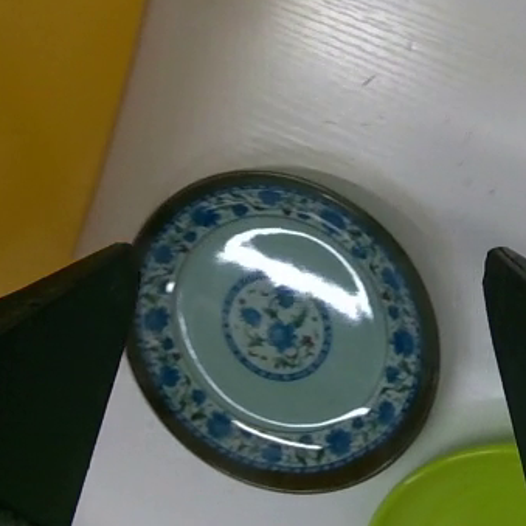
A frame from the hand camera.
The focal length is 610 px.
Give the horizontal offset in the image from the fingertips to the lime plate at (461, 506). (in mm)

62 to the right

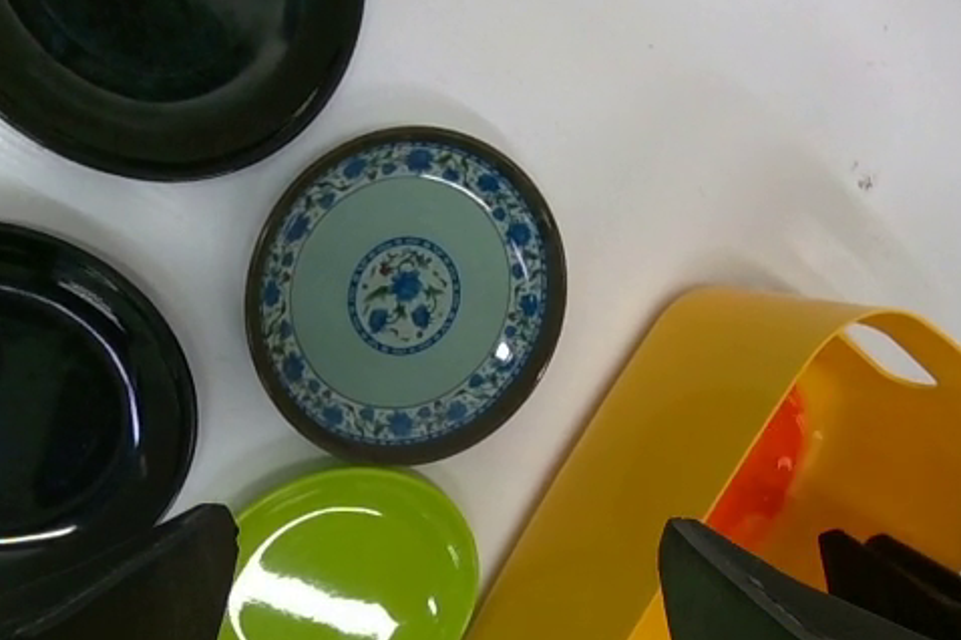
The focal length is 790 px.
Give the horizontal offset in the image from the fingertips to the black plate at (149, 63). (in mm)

112 to the left

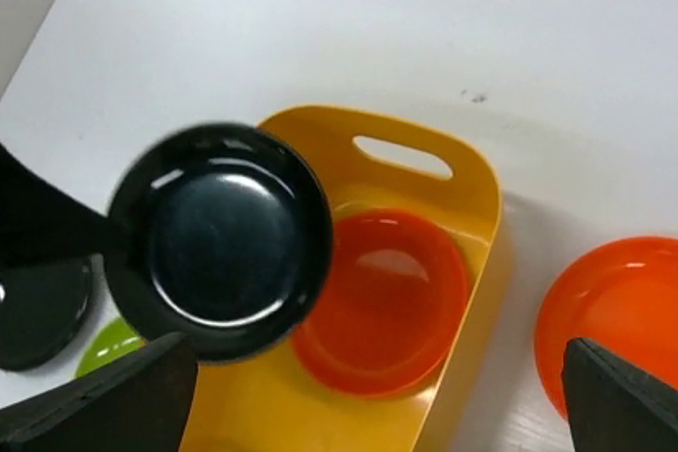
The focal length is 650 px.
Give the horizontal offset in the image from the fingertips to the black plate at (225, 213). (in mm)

102 to the left

